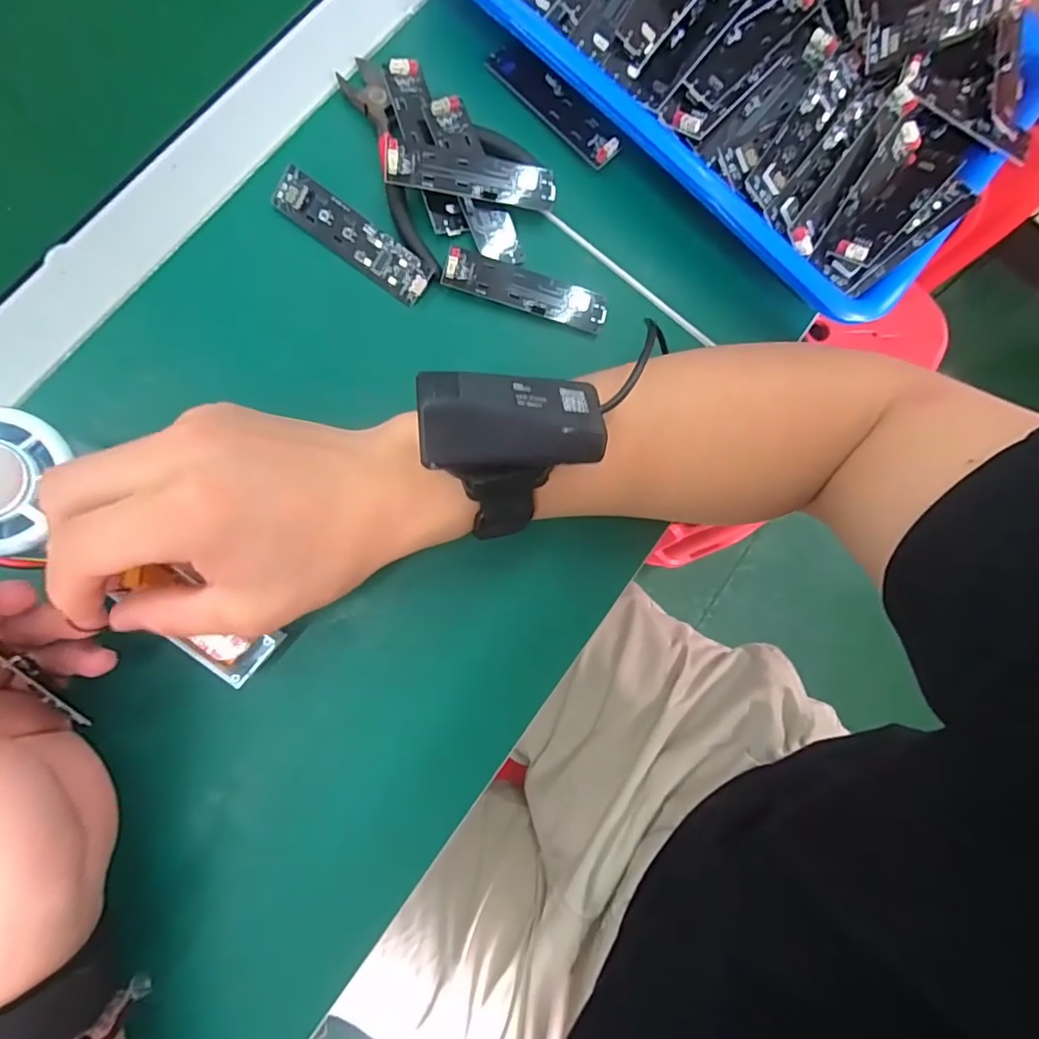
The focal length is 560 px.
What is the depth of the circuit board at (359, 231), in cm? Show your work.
Opposite edges: (278, 183), (425, 291)
Actual span ≈ 9.7 cm
Span in the image = √((425 - 278)² + (291 - 183)²) = 182 px
Distance from the camera = focal length × actual span / span in the image = 560 × 9.7 / 182 = 29.8 cm
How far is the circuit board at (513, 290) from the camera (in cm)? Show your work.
Opposite edges: (444, 264), (605, 317)
Actual span ≈ 9.4 cm
Span in the image = √((605 - 444)² + (317 - 264)²) = 169 px
Distance from the camera = focal length × actual span / span in the image = 560 × 9.4 / 169 = 31.1 cm
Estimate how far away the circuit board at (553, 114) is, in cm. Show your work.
Opposite edges: (497, 49), (614, 158)
Actual span ≈ 9.2 cm
Span in the image = √((614 - 497)² + (158 - 49)²) = 160 px
Distance from the camera = focal length × actual span / span in the image = 560 × 9.2 / 160 = 32.2 cm
